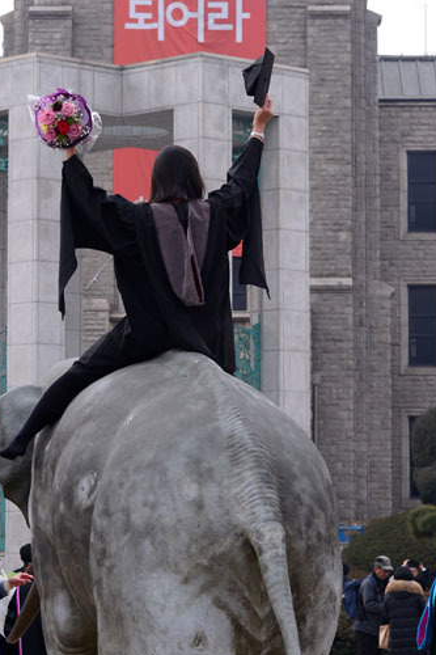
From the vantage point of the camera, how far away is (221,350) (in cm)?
729

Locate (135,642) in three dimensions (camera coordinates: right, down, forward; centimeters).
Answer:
(-29, 110, 638)

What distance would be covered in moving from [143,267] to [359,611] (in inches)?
590

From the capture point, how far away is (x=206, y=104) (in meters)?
24.8

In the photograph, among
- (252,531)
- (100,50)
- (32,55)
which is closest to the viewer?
(252,531)

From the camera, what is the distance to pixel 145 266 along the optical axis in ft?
23.3

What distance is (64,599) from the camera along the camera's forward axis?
7.29 m

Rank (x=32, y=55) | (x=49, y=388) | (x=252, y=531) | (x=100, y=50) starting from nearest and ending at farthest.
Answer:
(x=252, y=531) → (x=49, y=388) → (x=32, y=55) → (x=100, y=50)

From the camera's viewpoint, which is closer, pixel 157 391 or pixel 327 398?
pixel 157 391

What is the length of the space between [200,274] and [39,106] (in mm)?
1030

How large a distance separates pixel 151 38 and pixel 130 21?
2.19 feet

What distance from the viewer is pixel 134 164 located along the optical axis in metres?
33.0

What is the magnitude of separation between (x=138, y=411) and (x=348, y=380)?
130ft

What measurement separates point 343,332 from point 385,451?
3.86 m

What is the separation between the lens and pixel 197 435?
6.54 meters

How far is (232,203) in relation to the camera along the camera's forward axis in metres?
7.32

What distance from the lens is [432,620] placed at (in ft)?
42.1

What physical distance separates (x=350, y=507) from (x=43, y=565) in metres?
39.0

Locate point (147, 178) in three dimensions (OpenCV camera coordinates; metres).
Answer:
(-1.29, -2.71, 33.22)

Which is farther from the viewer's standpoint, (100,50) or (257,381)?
(100,50)

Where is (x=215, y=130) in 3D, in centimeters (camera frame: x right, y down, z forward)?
(-4, -268, 2482)

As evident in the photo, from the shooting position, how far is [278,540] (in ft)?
20.6
